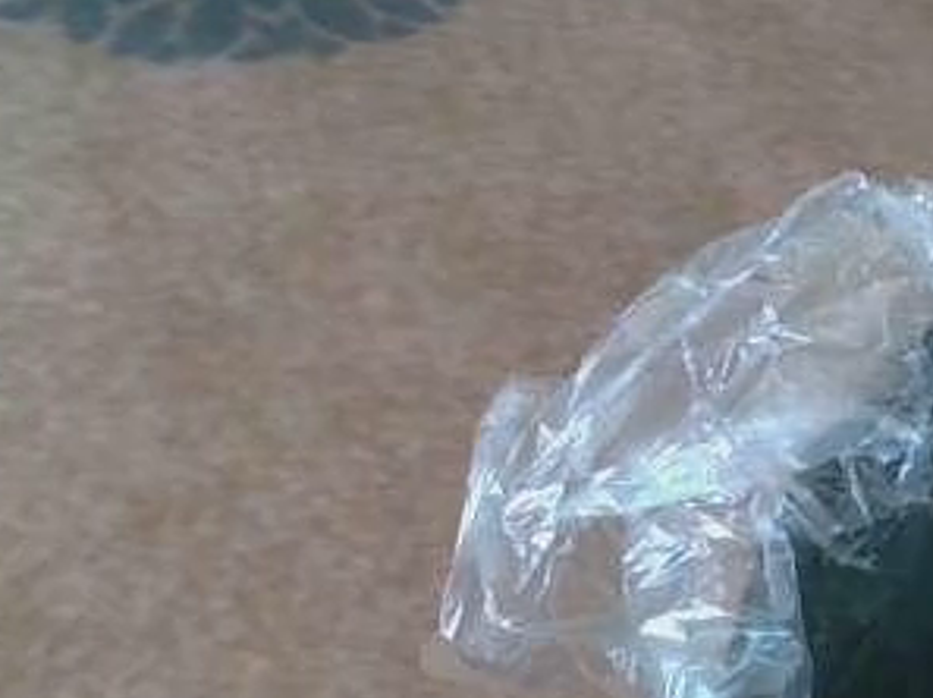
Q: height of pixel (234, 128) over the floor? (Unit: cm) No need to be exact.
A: 0 cm
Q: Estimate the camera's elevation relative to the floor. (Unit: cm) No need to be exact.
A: 42 cm
